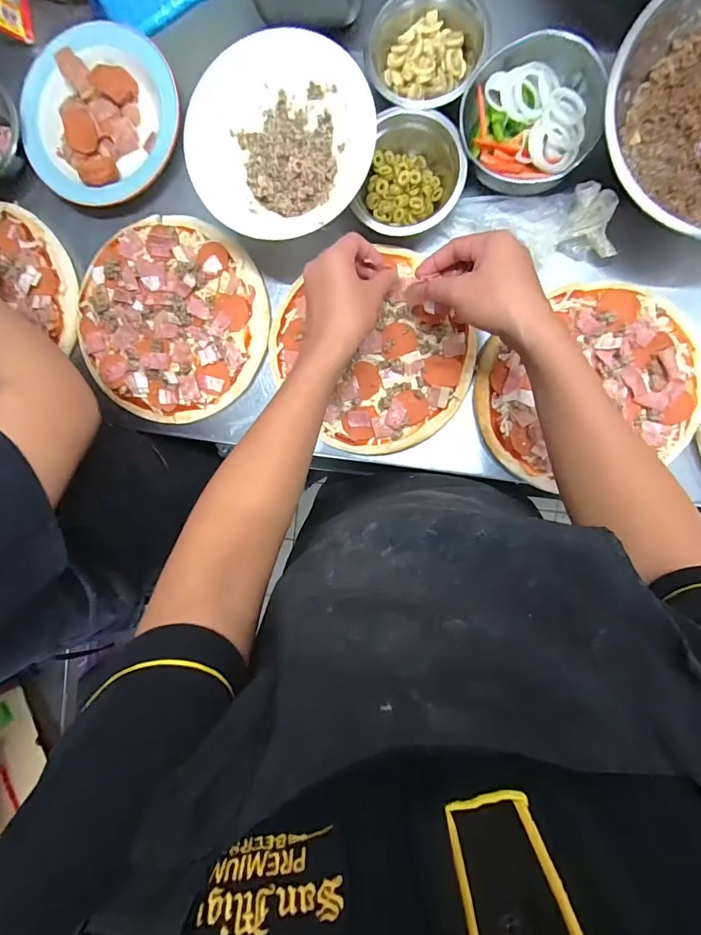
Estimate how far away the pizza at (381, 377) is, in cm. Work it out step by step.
Endpoints: (297, 280), (419, 445)
Physical size ≈ 24.4 cm
Apparent size = sqrt((419 - 297)^2 + (445 - 280)^2) = 205 px
Focal length ≈ 440 px
Depth = focal length * physical size / apparent size = 440 * 24.4 / 205 = 52.4 cm
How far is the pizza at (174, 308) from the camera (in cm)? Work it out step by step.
Endpoints: (176, 215), (176, 425)
Physical size ≈ 26.6 cm
Apparent size = 425 - 215 = 210 px
Depth = focal length * physical size / apparent size = 440 * 26.6 / 210 = 55.7 cm
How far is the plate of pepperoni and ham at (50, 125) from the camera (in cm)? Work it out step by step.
Endpoints: (99, 21), (99, 207)
Physical size ≈ 23.3 cm
Apparent size = 207 - 21 = 186 px
Depth = focal length * physical size / apparent size = 440 * 23.3 / 186 = 55.1 cm
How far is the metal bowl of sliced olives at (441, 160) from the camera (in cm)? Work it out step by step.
Endpoints: (397, 107), (398, 238)
Physical size ≈ 14.8 cm
Apparent size = sqrt((398 - 397)^2 + (238 - 107)^2) = 131 px
Depth = focal length * physical size / apparent size = 440 * 14.8 / 131 = 49.7 cm
